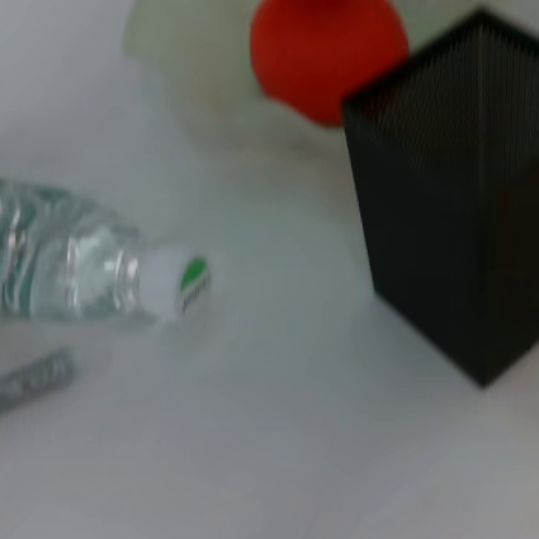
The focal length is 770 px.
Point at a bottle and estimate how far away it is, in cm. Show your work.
Pixel: (51, 255)
Endpoints: (69, 320), (90, 200)
Apparent size = √((90 − 69)² + (320 − 200)²) = 122 px
True size ≈ 5.4 cm
Distance from the camera = focal length × true size / apparent size = 770 × 5.4 / 122 = 34.1 cm
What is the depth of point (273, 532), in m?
0.288
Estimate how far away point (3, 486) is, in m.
0.314
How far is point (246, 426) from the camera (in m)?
0.317
